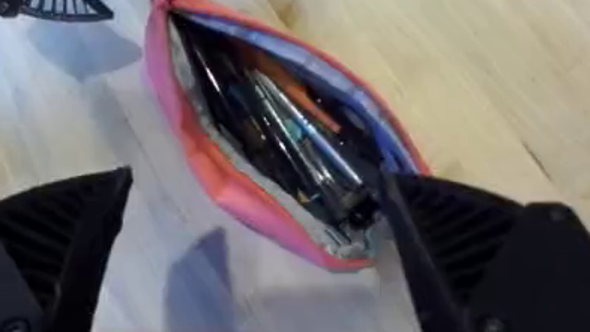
### Distance of point (424, 17) from the lens? I need it in inches.
16.3 inches.

### What depth does the camera see point (451, 62) at? I need it in inches.
16.1 inches.

### Estimate the camera's range to point (374, 86). I need it in inches.
16.0 inches.

### depth of point (231, 57)
I need it in inches.
14.1 inches.

